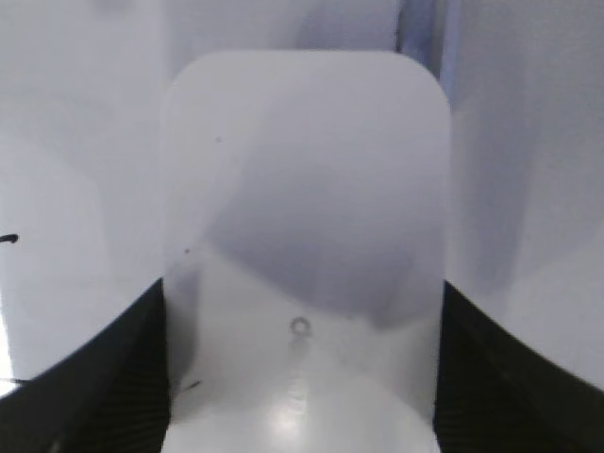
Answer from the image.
Which is the more faraway one, the point at (125, 89) or the eraser at (302, 190)? Answer: point at (125, 89)
Any idea how far the point at (348, 192) is from the eraser at (302, 190)? Measure in mm. Digits only. Answer: 10
From where this photo was taken, how far away is the point at (169, 181)? Measure in mm. Digits only. Answer: 96
